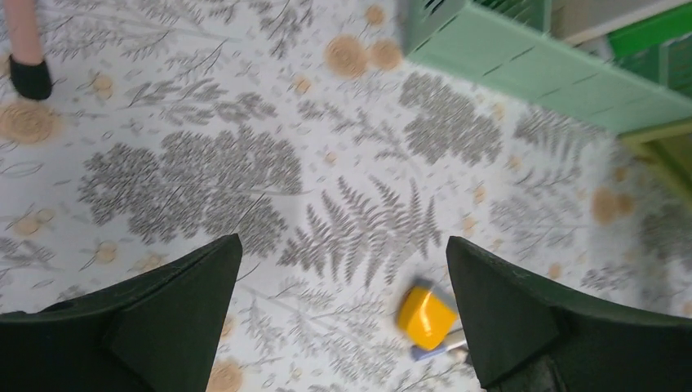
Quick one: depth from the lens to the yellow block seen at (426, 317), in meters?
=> 0.301 m.
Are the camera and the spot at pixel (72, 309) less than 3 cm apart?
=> No.
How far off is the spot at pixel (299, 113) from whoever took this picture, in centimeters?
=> 29.6 cm.
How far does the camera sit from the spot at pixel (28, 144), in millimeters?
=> 227 mm.
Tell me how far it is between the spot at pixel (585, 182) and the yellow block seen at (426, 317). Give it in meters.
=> 0.277 m.
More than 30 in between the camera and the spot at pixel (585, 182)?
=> No.
